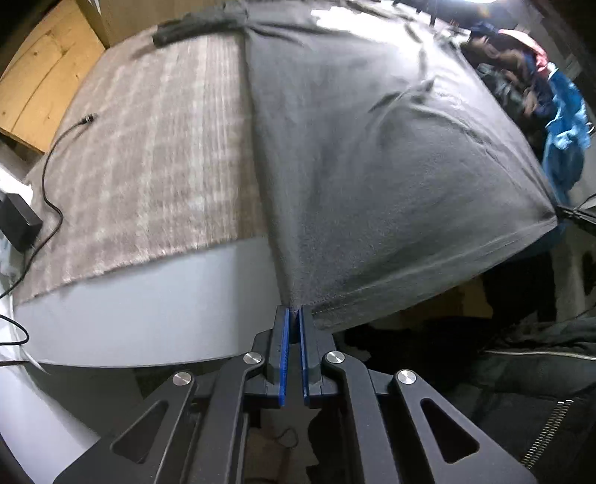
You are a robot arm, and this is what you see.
closest to lens, the checked blanket @ 148,156 or pixel 308,231 - pixel 308,231
closest to lens, the white table @ 148,312 or pixel 471,219 - the white table @ 148,312
closest to lens, pixel 267,59 or pixel 238,413 - pixel 238,413
closest to lens, pixel 306,259 or pixel 208,179 - pixel 306,259
pixel 269,130 distance from viewpoint - 16 centimeters
distance from the checked blanket @ 148,156 to the white table @ 148,312 - 14 centimeters
